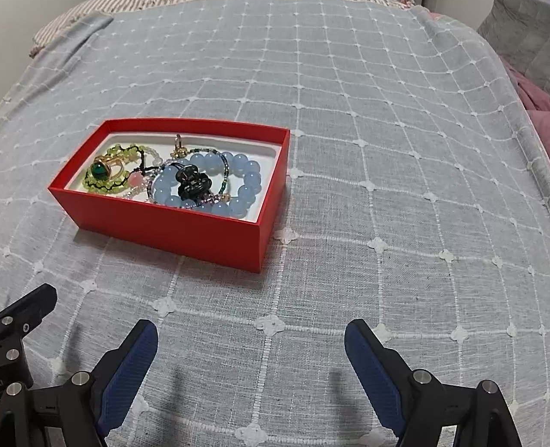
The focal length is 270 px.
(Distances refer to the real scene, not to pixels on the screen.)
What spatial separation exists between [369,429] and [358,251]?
0.130 meters

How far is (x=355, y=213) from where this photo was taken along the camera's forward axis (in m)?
0.222

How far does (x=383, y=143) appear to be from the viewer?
0.295 meters

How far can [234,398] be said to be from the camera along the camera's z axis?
12.9 cm

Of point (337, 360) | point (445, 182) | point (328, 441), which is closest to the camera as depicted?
point (328, 441)

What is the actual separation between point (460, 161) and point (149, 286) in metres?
0.392

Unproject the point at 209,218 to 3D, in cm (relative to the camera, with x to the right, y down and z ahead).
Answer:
(-3.6, -0.3, 14.3)

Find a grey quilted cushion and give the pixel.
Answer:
(541,46)

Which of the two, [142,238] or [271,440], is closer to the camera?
[271,440]

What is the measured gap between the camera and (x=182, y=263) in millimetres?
184

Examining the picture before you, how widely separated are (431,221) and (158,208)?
233 millimetres

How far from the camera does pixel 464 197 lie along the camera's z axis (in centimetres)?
25.1

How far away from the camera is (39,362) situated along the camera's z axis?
11.9 centimetres

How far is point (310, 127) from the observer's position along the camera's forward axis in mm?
302

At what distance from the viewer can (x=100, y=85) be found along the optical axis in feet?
1.368

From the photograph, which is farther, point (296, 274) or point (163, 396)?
point (296, 274)

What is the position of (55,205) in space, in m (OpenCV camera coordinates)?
(-0.233, -0.026, 0.213)
